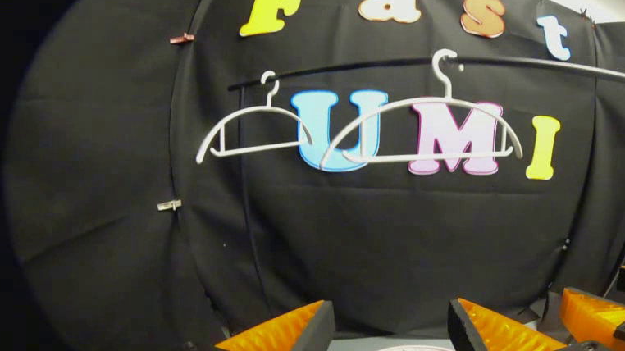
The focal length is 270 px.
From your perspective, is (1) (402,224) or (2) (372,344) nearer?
(1) (402,224)

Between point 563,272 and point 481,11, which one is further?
point 563,272

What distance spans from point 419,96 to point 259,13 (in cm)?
74.3

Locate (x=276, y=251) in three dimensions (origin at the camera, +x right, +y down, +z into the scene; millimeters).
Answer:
(-157, 337, 1014)

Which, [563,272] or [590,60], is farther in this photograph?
[563,272]

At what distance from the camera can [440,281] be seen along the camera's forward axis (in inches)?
36.52

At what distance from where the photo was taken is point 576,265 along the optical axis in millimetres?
766

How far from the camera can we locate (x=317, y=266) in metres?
0.996

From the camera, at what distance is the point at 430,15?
0.759 meters

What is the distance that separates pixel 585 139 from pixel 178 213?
183.5 cm

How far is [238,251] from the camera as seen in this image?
1.045 meters

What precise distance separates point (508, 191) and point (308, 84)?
90.0 cm

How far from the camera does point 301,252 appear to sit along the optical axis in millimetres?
995

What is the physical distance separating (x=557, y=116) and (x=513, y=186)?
1.414 feet

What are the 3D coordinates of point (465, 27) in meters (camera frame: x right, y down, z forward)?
(0.531, -0.676, 0.738)

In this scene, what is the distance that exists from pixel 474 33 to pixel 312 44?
627mm

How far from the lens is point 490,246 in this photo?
870mm

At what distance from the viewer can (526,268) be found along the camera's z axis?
86.2 centimetres

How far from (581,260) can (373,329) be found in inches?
47.36

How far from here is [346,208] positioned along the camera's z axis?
0.932 metres

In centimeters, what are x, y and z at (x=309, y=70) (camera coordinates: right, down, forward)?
(-1.9, -24.3, 50.3)
